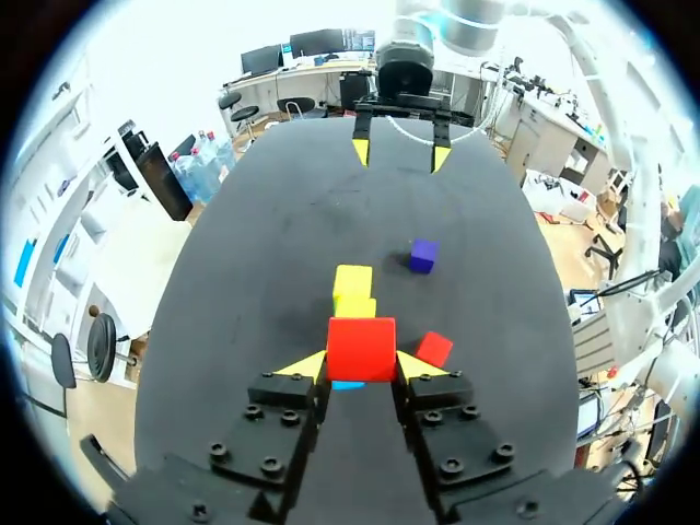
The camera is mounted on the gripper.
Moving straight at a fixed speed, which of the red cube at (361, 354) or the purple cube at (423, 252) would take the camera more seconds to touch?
the purple cube
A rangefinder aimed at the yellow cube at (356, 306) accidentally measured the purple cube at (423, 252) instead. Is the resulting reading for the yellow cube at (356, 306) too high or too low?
too high
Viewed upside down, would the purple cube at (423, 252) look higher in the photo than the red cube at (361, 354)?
no
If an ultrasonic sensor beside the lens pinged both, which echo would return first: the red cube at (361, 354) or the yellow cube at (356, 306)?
the red cube
